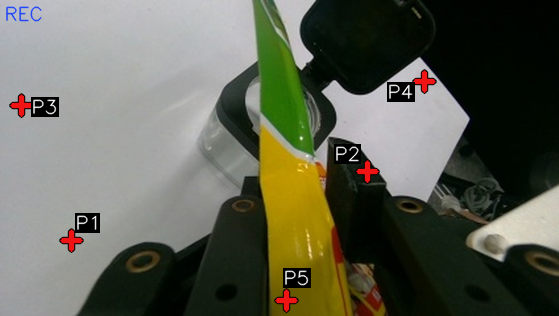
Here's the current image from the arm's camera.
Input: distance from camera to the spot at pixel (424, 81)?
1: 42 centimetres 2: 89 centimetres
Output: 1
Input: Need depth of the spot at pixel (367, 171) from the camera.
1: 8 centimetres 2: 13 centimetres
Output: 1
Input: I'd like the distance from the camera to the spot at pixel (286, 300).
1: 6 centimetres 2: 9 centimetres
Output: 1
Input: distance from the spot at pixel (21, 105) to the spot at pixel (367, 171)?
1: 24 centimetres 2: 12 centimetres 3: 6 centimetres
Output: 1
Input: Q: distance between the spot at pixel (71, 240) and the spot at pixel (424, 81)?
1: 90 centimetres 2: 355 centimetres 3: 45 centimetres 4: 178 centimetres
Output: 3
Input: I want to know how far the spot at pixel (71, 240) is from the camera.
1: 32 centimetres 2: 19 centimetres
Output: 2
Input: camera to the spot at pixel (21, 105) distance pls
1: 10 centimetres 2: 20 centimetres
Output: 2
